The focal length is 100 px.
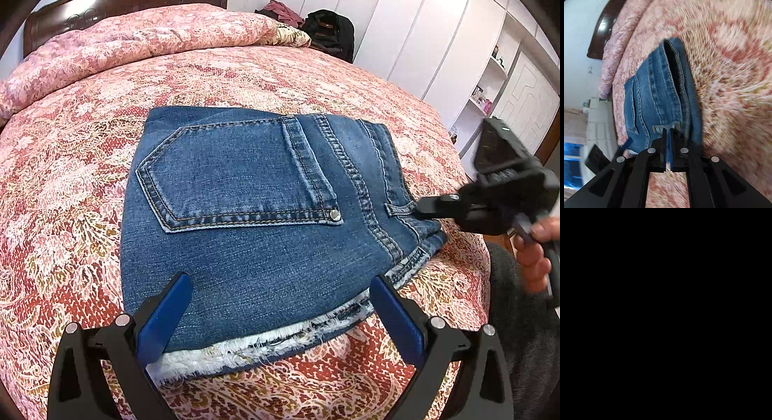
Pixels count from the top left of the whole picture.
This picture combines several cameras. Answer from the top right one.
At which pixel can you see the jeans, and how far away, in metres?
(658,95), 0.168 metres

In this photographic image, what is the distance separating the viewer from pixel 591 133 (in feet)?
4.10

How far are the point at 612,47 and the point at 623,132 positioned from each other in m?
1.01

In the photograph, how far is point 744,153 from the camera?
73 millimetres

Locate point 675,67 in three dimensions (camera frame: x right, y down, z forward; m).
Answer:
(0.011, -0.060, 0.155)

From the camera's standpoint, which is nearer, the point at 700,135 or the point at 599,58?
the point at 700,135

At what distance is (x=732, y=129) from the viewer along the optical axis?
0.296 feet

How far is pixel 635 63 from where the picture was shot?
360 mm

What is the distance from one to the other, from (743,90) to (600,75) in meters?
2.24

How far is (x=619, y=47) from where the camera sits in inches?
25.61

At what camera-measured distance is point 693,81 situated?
0.468 ft

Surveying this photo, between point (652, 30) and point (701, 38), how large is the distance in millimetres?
259

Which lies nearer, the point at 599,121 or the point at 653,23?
the point at 653,23

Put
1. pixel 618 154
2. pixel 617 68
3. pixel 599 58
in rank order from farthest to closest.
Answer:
pixel 599 58 > pixel 617 68 > pixel 618 154

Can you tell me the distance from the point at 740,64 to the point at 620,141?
0.57 m

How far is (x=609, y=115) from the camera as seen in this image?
171.6cm

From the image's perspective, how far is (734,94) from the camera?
0.09m

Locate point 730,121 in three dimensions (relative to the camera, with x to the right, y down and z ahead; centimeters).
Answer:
(7.0, 1.9, 9.3)
